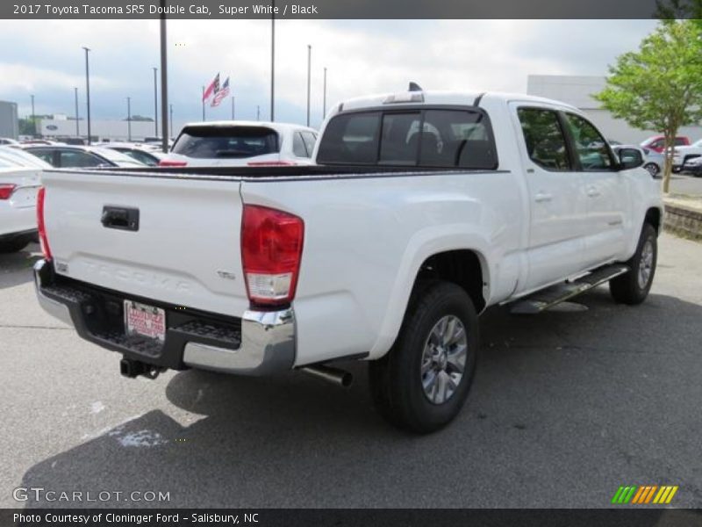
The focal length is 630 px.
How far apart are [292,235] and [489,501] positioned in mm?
1552

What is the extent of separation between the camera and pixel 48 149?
11461 mm

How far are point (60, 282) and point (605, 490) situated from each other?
318cm

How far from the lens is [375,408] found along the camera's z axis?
3.72 m

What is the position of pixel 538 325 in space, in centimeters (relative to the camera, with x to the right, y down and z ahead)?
(176, 58, 593)

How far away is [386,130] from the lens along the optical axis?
4953 millimetres

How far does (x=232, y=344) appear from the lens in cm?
277

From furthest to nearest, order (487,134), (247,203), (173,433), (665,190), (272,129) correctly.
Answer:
(665,190) > (272,129) > (487,134) > (173,433) > (247,203)

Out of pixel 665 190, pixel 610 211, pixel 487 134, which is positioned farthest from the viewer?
pixel 665 190

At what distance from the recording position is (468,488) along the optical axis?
10.1ft

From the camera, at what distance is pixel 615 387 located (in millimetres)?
4375

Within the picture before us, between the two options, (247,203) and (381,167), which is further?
(381,167)

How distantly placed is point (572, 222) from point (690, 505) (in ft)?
8.02

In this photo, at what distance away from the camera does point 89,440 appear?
3.50m

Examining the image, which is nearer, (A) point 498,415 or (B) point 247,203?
(B) point 247,203

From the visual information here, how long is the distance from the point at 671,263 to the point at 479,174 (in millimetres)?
6627

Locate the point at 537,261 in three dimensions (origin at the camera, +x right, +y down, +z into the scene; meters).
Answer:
(1.33, -0.02, 4.50)

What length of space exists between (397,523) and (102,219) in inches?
81.6

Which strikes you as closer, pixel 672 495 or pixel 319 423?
pixel 672 495

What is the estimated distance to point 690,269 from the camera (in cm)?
870

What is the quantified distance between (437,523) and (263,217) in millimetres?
1550

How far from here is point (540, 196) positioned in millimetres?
4422

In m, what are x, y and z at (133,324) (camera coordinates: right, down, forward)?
(-1.12, 0.31, 3.26)
